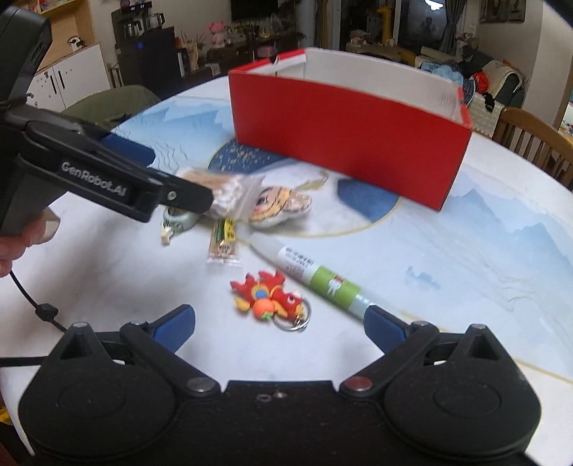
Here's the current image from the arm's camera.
Input: Range to the green label at (315,276)?
a. 7.8 inches
b. 14.6 inches
Output: a. 7.8 inches
Input: Next, the distance between the red rubber keychain charm at (269,299) and the green label at (315,276).
a. 0.8 inches
b. 0.4 inches
c. 1.5 inches
d. 0.2 inches
Output: c. 1.5 inches
Input: Roughly how far is the spot at (475,69) from the spot at (422,258) in the actual scene?
a. 42.3 inches
b. 89.6 inches
Output: b. 89.6 inches
Input: how far is it the spot at (424,203) to the spot at (212,320)
a. 9.7 inches
b. 16.0 inches
c. 5.9 inches
Output: a. 9.7 inches
Input: Which is farther out, the spot at (65,221) or the red rubber keychain charm at (269,299)?
a. the red rubber keychain charm at (269,299)
b. the spot at (65,221)
Output: b. the spot at (65,221)
Input: Where along the depth axis is the spot at (212,320), counting from the camera?
a. 4.2 inches
b. 7.6 inches
Output: b. 7.6 inches
Input: Give the 3D distance separating the spot at (65,221) and the spot at (407,215).
a. 16.7 inches
b. 2.0 inches
c. 8.3 inches
d. 4.1 inches
Output: a. 16.7 inches
